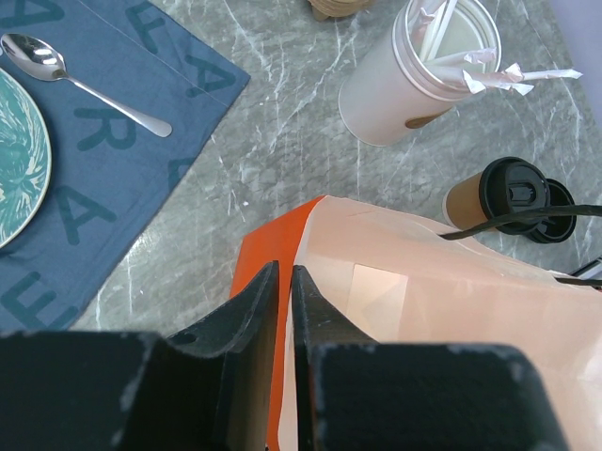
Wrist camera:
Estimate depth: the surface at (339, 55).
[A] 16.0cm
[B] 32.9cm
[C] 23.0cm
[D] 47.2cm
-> [D] 47.2cm
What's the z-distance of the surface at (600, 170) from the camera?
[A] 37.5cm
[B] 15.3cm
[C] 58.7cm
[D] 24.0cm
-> [C] 58.7cm
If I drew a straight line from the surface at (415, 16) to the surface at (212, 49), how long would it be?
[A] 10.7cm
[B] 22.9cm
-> [B] 22.9cm
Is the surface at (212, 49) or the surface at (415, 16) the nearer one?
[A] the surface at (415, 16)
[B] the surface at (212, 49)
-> [A] the surface at (415, 16)
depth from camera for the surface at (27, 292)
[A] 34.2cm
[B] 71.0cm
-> [A] 34.2cm
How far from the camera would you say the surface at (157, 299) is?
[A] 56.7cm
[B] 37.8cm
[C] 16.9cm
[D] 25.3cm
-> [B] 37.8cm
